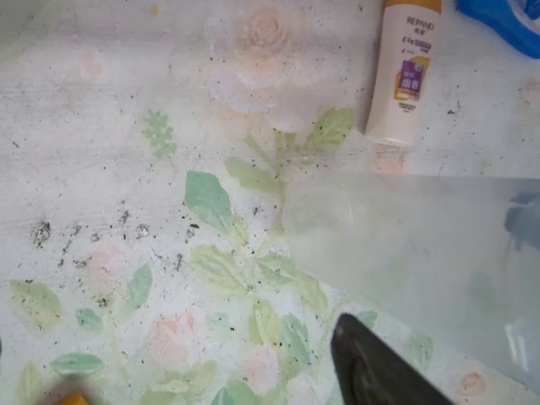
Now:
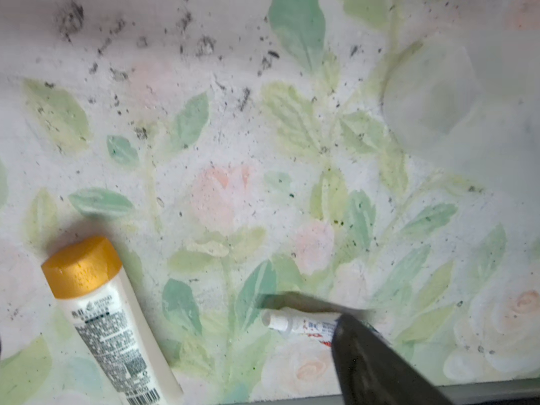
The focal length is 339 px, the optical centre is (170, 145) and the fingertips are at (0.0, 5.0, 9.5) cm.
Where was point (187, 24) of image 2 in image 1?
[126, 218]
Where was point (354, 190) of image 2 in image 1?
[284, 315]
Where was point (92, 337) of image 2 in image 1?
out of view
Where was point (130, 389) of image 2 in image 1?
out of view
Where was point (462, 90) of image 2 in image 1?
[349, 221]
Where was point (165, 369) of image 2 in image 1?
out of view
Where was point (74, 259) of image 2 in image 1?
out of view
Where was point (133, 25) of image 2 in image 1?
[87, 227]
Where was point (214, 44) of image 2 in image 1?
[148, 228]
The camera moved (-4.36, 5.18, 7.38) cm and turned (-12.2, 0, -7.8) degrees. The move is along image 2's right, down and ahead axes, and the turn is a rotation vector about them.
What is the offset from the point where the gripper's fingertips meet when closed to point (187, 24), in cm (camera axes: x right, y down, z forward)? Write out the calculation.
Match in image 1: (126, 218)
Lens distortion: small, but non-square pixels can throw off triangulation
Depth ≈ 17.7 cm
Right of the camera ≈ 0.9 cm
Down from the camera ≈ -5.9 cm
From the fingertips = (right, down, depth) − fingertips = (0.9, -5.9, 17.7) − (0.0, 5.0, 9.5) = (0.9, -10.9, 8.2) cm
Would the fingertips close on that exact spot? no
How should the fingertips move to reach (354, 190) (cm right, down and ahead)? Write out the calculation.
Match in image 1: (284, 315)
Lens distortion: small
Without the rotation = (284, 315) rotated by (12.2, 0, 7.8) degrees = (257, 245)
Disparity in x = 257 − 354 = -97 px
Pixels from centre = 257 − 170 = 87 px
Depth = (focal length × move right − pixels from centre × move ahead) / disparity = (339 × (-4.36) − 87 × 7.38) / (-97) = (-1478.04 − 642.06) / (-97) = -2120.1 / (-97) = 21.9 cm
Right of the camera ≈ 12.0 cm
Down from the camera ≈ 2.7 cm
From the fingertips = (right, down, depth) − fingertips = (12.0, 2.7, 21.9) − (0.0, 5.0, 9.5) = (12.0, -2.3, 12.4) cm
Would the fingertips close on that exact spot? no
